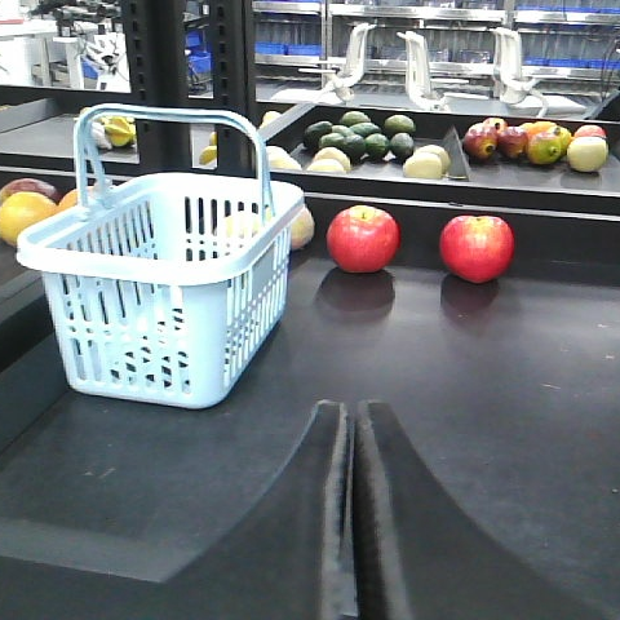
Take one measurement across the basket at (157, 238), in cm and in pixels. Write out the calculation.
Actual span: about 26.1 cm
Edges: (129, 398), (180, 110)
Apparent span = sqrt((180 - 129)^2 + (398 - 110)^2) = 292 px
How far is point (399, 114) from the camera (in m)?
1.703
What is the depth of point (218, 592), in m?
0.061
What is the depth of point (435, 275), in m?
0.892
